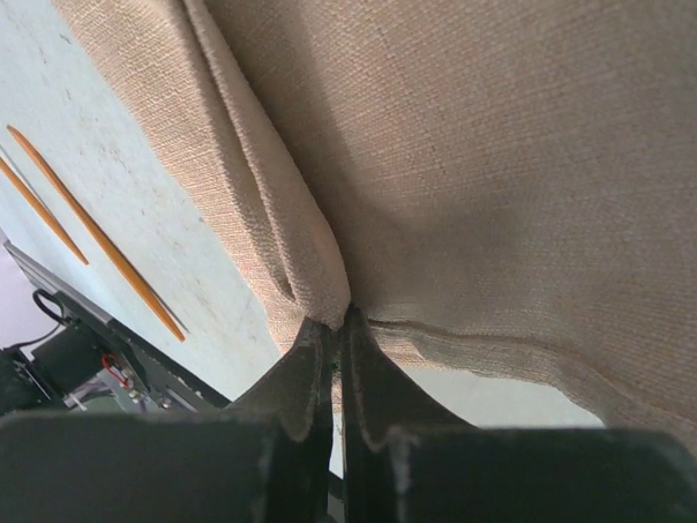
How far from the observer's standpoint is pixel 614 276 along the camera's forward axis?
0.082 meters

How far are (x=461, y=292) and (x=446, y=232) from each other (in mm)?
16

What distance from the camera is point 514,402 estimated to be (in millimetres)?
131

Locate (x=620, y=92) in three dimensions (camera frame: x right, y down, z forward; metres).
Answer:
(0.036, -0.023, 0.066)

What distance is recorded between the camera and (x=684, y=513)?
30 mm

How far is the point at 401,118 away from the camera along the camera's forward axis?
9.5 centimetres

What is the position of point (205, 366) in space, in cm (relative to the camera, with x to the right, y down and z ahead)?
(-9.9, 7.3, 34.3)

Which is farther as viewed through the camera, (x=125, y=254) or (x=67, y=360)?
(x=67, y=360)

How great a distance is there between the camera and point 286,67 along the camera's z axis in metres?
0.109

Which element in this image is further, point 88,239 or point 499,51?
point 88,239

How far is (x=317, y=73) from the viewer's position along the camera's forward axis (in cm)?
10.3

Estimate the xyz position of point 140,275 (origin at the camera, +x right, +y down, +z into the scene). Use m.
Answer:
(-0.136, 0.009, 0.322)

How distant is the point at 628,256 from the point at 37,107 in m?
0.299

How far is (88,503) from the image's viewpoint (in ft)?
0.096

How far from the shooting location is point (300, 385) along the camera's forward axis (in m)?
0.087

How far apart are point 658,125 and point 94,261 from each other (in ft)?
1.348

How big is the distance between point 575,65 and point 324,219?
7.2 cm

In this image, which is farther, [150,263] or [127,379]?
[127,379]

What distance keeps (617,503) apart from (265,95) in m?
0.110

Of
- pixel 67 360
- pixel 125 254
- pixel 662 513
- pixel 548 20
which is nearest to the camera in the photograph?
pixel 662 513

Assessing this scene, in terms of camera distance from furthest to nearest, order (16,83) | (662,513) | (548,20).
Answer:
(16,83)
(548,20)
(662,513)

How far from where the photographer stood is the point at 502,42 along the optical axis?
7.3 cm
